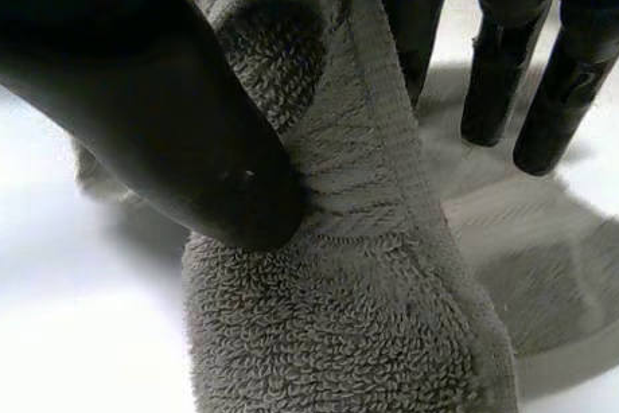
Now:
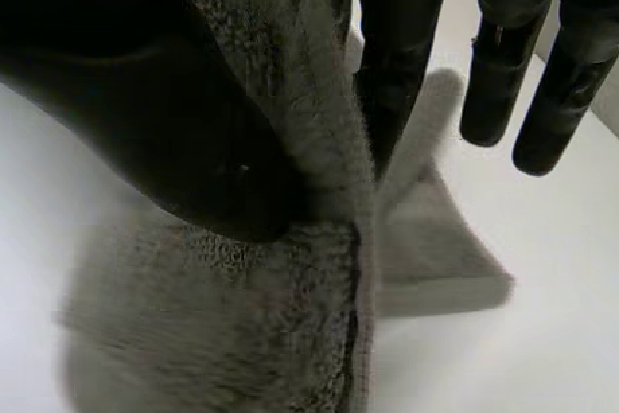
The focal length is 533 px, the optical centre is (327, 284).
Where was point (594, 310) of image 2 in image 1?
out of view
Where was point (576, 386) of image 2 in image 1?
out of view
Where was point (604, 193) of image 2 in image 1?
out of view
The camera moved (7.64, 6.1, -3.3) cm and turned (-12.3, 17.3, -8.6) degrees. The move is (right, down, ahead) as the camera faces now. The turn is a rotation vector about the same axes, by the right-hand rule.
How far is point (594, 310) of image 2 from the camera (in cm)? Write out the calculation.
Same point in image 1: out of view, so can't triangulate
Depth ~ 43.8 cm
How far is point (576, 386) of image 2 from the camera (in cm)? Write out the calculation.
Same point in image 1: out of view, so can't triangulate
Depth ~ 39.2 cm
